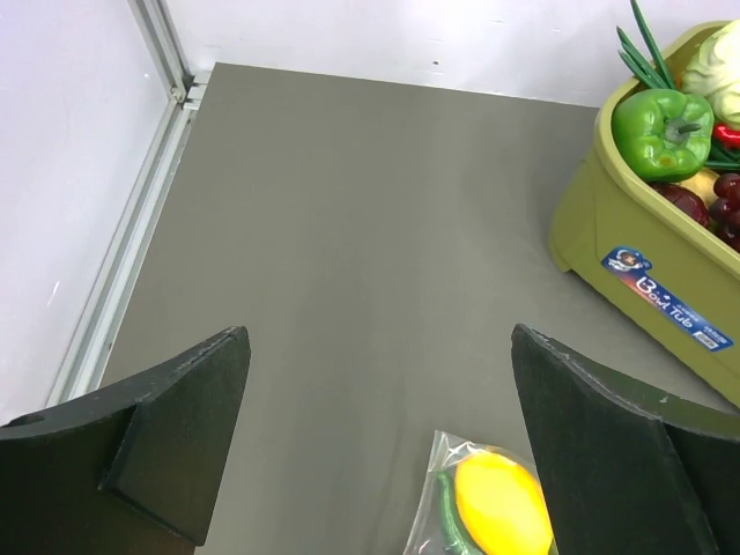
Input: In this photo, which edge of the red fruit near (679, 197) faces toward the yellow lemon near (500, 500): left or right?
Output: Left.
Input: If a robot misplaced the red fruit near (679, 197) onto the yellow lemon's location, which direction in the image fixes it, right or left?
Output: Right.
Input: Calling sorted(objects, key=lambda o: o.y) on pixel coordinates with y pointing down, which is first, the red fruit near (679, 197) or the yellow lemon?
Output: The red fruit.
Input: Taking the top-left corner as the origin, which would have the maximum y pixel coordinate, the red fruit near (679, 197) or the yellow lemon?
Output: The yellow lemon.
